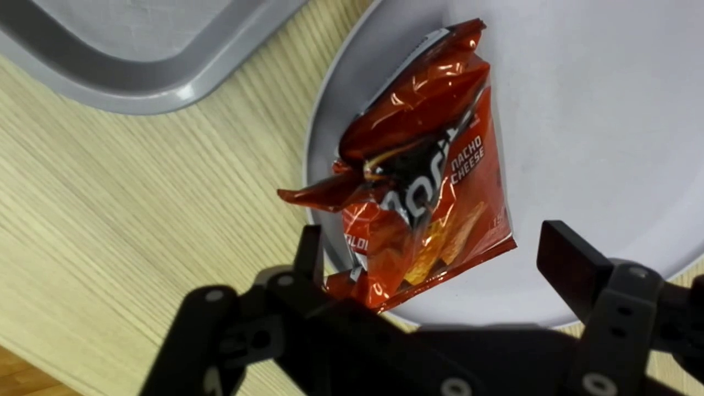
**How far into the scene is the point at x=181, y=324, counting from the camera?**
0.094 m.

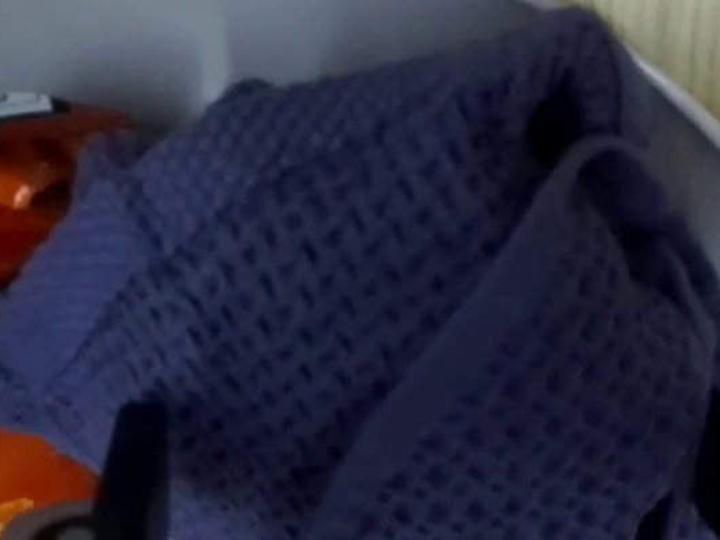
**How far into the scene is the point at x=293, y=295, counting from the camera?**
0.140 m.

